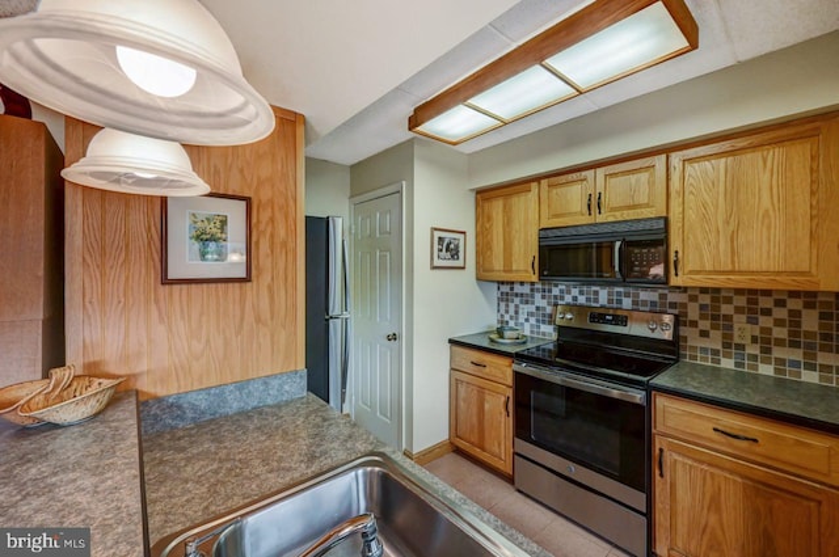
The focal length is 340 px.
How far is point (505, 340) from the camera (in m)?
2.555
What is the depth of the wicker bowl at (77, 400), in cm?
98.6
